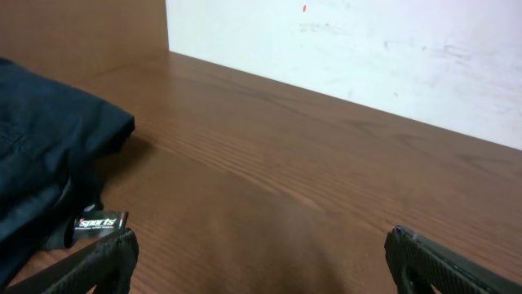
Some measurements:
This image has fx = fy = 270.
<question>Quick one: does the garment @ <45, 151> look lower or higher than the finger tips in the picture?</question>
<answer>The garment @ <45, 151> is higher in the picture.</answer>
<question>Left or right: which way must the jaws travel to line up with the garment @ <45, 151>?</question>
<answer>Hmm, left.</answer>
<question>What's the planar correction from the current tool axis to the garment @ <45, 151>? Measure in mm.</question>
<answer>Go 196 mm to the left and 35 mm down.</answer>
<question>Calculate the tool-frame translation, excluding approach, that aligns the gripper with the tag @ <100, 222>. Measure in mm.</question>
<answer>The sideways and vertical offset from the gripper's axis to the tag @ <100, 222> is 168 mm to the left and 117 mm down.</answer>
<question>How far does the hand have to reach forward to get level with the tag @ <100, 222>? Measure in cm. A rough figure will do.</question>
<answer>That'd be 14 cm.</answer>
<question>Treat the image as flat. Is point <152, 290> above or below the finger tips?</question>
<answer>Point <152, 290> appears below the finger tips in the image.</answer>
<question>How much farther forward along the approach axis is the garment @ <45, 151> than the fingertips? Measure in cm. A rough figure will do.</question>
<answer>14 cm forward.</answer>
